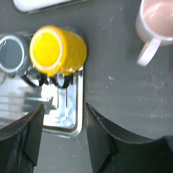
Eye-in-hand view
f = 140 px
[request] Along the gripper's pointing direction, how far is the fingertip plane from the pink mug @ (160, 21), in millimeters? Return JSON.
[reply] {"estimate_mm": 184}
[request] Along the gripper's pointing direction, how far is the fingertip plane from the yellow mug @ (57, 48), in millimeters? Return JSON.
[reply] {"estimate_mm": 124}
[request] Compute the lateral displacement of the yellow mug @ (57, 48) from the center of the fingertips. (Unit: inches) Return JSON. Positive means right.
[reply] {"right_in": -0.5}
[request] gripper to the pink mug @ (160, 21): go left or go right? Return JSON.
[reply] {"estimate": "right"}
